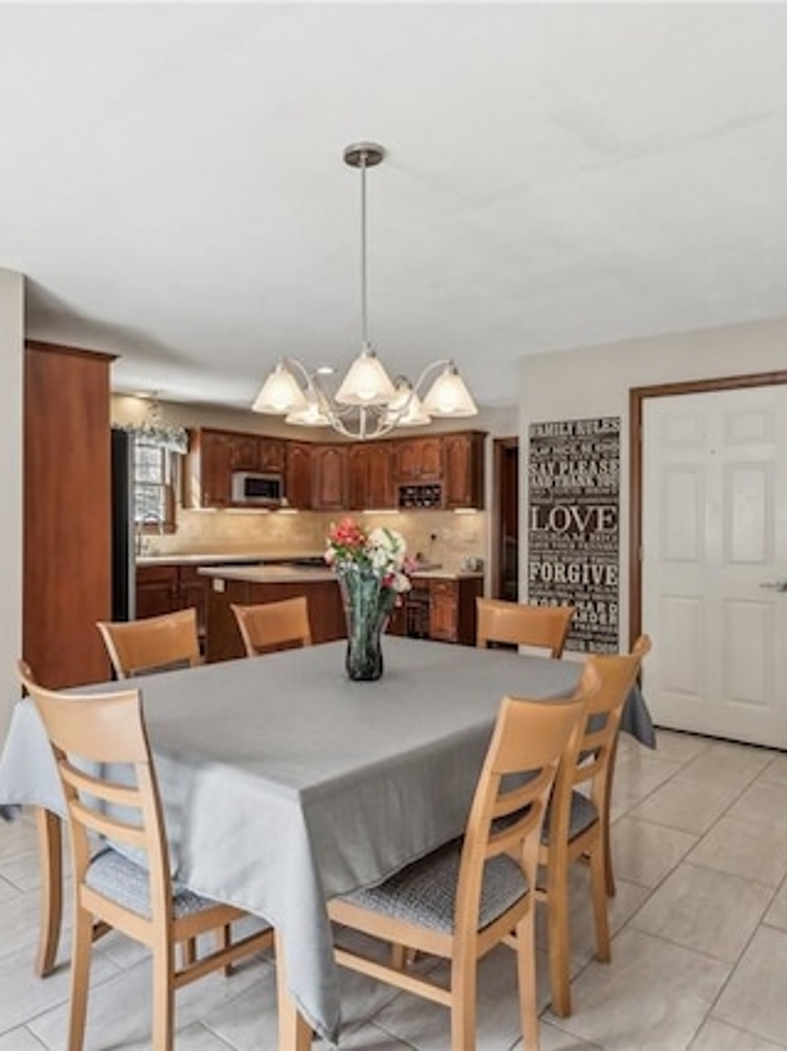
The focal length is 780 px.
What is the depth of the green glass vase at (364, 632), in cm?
251.8
